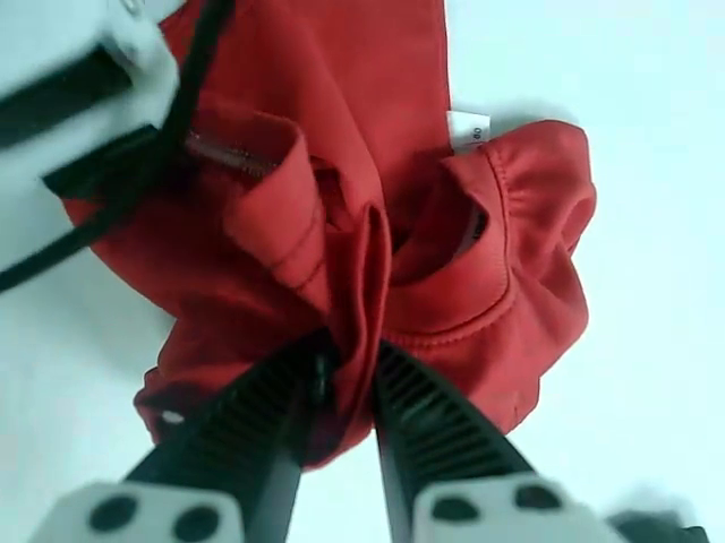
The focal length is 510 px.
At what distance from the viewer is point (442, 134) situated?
204 mm

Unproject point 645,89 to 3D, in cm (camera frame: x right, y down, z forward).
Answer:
(11.5, -7.7, 21.7)

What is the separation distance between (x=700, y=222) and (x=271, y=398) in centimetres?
21.7

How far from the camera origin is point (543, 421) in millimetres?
240

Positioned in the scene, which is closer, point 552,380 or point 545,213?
point 545,213

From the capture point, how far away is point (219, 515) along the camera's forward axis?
0.070 m

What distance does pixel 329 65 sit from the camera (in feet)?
0.609

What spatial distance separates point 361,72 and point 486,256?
83 mm

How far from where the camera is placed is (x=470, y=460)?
87 millimetres

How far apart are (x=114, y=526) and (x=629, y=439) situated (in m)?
0.246

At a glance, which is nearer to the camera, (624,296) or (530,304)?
(530,304)

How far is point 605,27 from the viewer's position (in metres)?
0.210

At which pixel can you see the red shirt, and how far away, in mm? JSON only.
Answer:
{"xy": [339, 170], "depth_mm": 169}

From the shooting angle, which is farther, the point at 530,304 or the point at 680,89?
the point at 680,89

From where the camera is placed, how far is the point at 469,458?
8.7 centimetres

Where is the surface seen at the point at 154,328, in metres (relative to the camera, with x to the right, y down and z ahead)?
(-0.088, 0.023, 0.206)

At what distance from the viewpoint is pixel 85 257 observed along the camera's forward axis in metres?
0.197

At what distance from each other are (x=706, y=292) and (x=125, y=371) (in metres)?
0.260
